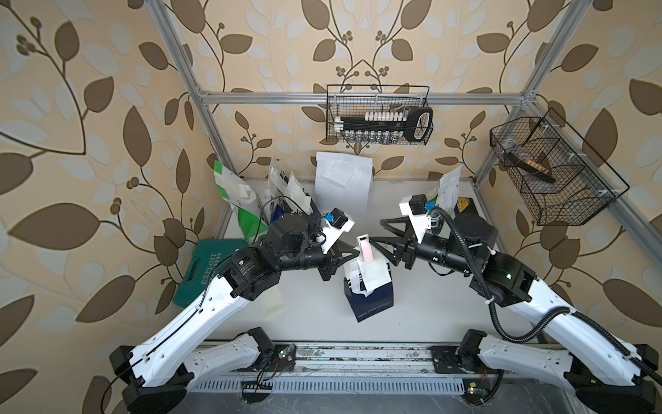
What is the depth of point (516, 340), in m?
0.41
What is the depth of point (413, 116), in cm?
83.4
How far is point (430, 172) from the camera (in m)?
1.23
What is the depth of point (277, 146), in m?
1.12
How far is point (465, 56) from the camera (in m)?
0.83
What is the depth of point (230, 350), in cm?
57.6
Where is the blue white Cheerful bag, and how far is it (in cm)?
(278, 184), 91.7 cm
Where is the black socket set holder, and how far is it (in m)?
(413, 123), 0.848 m
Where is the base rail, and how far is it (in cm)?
(319, 367), 74.0 cm
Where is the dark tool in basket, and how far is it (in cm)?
(527, 161), 76.2 cm
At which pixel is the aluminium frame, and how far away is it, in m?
(530, 100), 0.898 m
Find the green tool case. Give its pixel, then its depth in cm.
(209, 255), 92.4 cm
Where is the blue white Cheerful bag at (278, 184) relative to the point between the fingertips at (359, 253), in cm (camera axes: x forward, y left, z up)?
31.3, 27.0, 18.8
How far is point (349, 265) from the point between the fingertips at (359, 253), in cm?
4.0
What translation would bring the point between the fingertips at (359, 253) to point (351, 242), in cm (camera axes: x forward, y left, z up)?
-2.0, 2.0, 2.9
